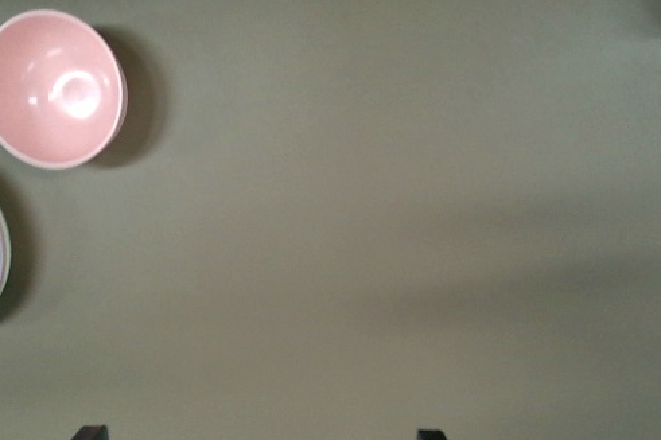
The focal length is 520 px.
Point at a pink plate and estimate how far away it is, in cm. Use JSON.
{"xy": [51, 82], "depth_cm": 50.1}
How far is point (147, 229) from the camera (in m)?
0.535
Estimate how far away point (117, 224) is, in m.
0.536
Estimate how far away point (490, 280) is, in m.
0.517
